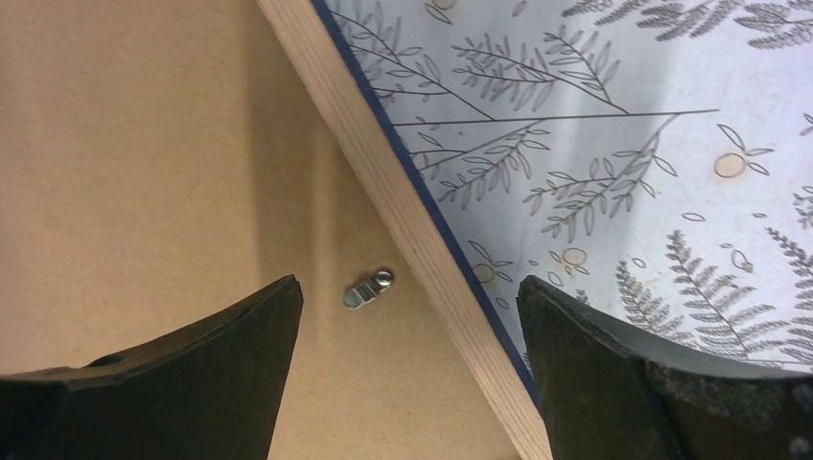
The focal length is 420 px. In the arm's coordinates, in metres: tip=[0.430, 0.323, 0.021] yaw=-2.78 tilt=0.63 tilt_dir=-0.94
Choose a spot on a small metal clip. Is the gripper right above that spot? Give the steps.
Small metal clip: at (365, 291)
Where the gripper would land: (412, 277)
Gap right in the image ≈ -0.018 m
Gap up in the image ≈ -0.006 m
Image right, in the arm's axes = (cos(yaw), sin(yaw)) = (cos(-2.78), sin(-2.78)) = (-0.935, -0.354)
Image up, in the arm's axes = (-sin(yaw), cos(yaw)) = (0.354, -0.935)
Move = gap right · image right + gap up · image up = -0.018 · (-0.935, -0.354) + (-0.006) · (0.354, -0.935) = (0.015, 0.012) m
Target = tip + move = (0.430, 0.323) + (0.015, 0.012) = (0.445, 0.335) m
Length of the move = √(0.015² + 0.012²) = 0.019 m
Lined up (within 0.02 m)? 0.019 < 0.02, so yes
